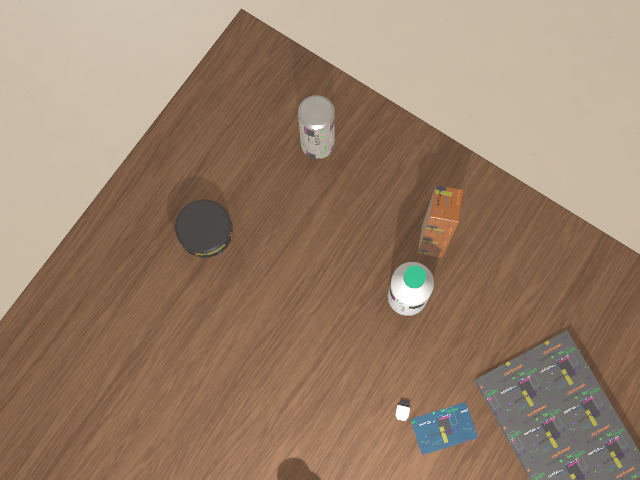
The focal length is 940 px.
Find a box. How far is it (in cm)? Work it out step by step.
Pixel: (440, 221)
Opposite edges: (425, 216), (455, 226)
Apparent size = √((455 − 425)² + (226 − 216)²) = 32 px
True size ≈ 4.3 cm
Depth = focal length × true size ÷ apparent size = 940 × 4.3 ÷ 32 = 126.3 cm
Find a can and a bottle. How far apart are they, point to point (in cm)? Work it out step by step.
Can: pixel (317, 126), depth ≈ 135.4 cm
Bottle: pixel (410, 288), depth ≈ 130.5 cm
Difference in the image plane ≈ 26.4 cm
Depth difference = 135.4 − 130.5 = 4.9 cm
Distance = √(difference in the image plane² + depth difference²) = √(26.4² + 4.9²) = 26.9 cm
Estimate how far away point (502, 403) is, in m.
1.368
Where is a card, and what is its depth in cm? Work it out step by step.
Pixel: (444, 428)
Opposite edges: (416, 436), (471, 419)
Apparent size = √((471 − 416)² + (436 − 419)²) = 58 px
True size ≈ 8.3 cm
Depth = focal length × true size ÷ apparent size = 940 × 8.3 ÷ 58 = 134.5 cm
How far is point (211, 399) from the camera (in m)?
1.388
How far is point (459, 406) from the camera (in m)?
1.380
